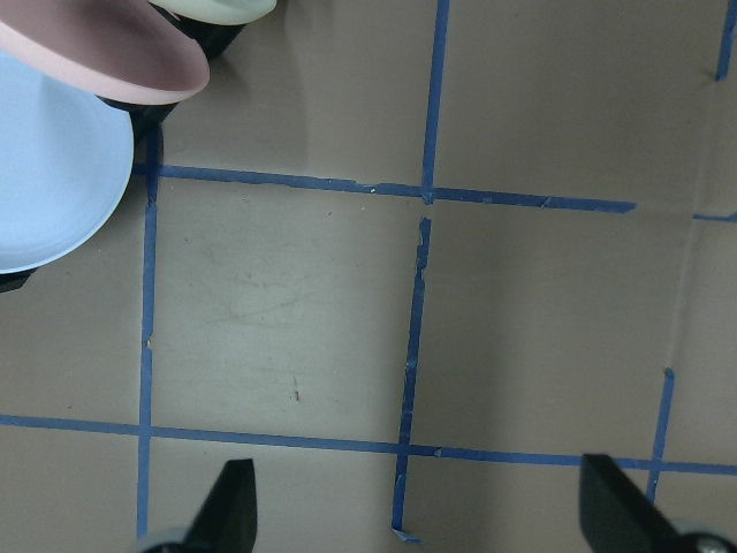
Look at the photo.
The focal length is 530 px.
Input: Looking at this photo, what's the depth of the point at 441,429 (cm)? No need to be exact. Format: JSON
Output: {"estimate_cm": 50}
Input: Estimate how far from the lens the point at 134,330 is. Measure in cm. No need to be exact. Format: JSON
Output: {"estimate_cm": 48}
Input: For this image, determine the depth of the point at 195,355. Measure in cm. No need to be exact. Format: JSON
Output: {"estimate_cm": 49}
